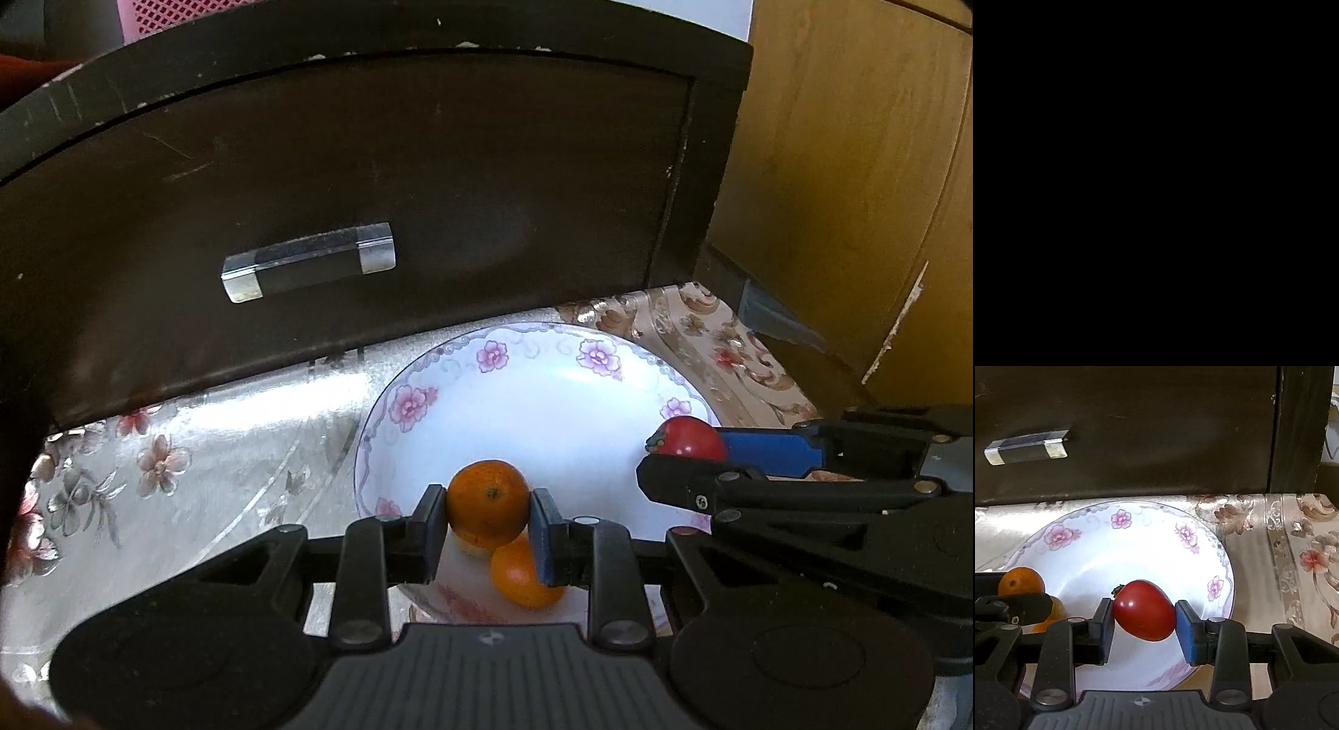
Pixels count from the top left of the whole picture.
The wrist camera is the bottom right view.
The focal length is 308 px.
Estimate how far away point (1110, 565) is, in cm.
26.1
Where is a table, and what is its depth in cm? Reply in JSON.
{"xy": [1308, 554], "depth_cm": 23.7}
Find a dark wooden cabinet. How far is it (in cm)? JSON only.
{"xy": [1122, 405], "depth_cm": 24.3}
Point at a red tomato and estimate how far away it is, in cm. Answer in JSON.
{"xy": [1144, 610], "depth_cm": 13.7}
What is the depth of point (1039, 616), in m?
0.167
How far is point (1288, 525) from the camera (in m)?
0.264
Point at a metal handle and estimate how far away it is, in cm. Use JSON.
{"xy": [1027, 447], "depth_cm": 26.3}
